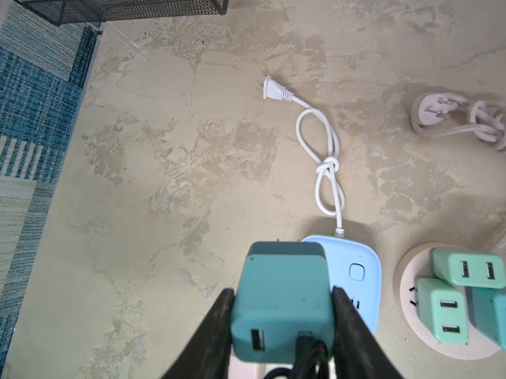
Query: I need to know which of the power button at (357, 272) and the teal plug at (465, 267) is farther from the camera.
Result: The power button.
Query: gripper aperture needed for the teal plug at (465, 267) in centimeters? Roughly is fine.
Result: Roughly 3 cm.
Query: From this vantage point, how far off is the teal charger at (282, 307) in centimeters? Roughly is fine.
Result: Roughly 9 cm.
